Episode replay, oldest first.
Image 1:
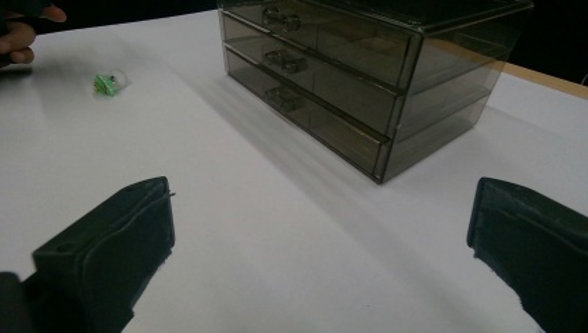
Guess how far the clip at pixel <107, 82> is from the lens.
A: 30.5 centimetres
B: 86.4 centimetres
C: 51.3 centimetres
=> A
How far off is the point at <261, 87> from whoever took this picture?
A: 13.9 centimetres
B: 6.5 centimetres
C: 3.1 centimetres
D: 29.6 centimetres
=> D
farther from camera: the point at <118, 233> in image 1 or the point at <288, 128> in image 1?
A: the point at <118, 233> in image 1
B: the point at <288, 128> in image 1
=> B
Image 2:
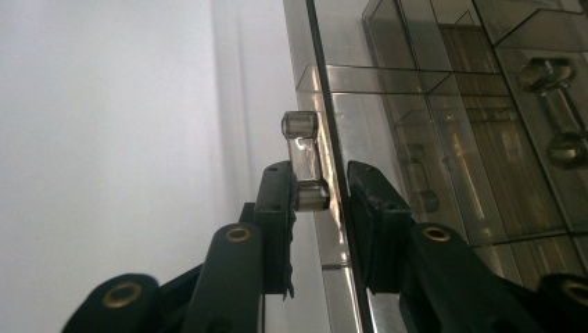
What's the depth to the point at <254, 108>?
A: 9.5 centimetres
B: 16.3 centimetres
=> B
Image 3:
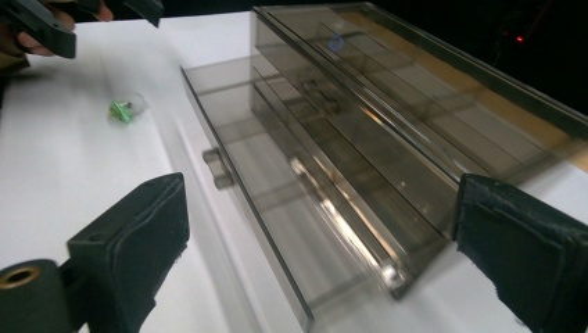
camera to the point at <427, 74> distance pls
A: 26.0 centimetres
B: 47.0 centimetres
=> A
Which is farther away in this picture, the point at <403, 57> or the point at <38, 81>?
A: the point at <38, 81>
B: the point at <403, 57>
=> A
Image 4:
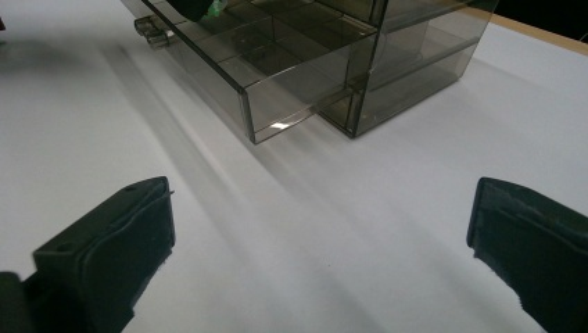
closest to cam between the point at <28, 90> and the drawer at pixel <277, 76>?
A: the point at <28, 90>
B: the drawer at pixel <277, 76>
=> B
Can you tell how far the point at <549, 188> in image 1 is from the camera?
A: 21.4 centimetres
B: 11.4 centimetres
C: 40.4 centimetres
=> A
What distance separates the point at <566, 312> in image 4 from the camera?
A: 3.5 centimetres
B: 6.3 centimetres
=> B
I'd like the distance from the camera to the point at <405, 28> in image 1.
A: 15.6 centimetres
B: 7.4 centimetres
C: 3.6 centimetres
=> A
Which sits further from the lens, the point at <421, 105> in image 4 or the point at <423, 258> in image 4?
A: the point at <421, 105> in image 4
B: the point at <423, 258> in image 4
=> A
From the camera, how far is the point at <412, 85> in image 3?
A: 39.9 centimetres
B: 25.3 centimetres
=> B
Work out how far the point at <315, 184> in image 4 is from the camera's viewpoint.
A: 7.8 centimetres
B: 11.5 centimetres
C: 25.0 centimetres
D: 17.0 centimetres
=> D
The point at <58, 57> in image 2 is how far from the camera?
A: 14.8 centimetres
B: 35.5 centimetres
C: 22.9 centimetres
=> A
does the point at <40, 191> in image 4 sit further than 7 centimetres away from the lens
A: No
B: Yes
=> B
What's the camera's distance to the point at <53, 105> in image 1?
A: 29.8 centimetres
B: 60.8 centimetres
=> A
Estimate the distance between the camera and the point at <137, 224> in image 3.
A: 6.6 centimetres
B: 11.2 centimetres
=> A
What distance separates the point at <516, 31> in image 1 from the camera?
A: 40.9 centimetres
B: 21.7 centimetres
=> B
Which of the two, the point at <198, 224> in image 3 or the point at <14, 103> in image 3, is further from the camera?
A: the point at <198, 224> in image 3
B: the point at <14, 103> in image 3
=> B
